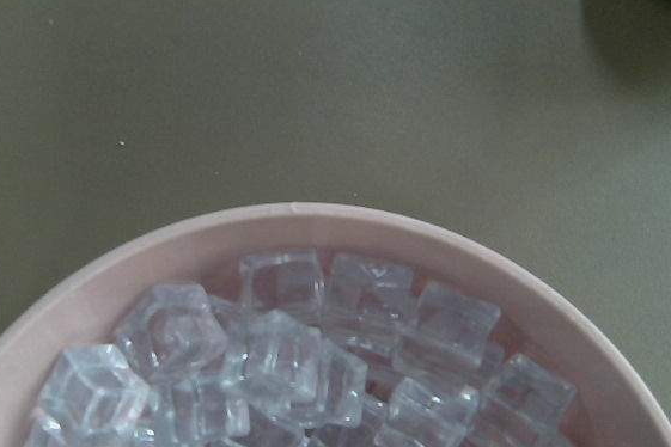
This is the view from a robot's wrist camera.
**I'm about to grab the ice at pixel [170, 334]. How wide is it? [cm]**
3.0

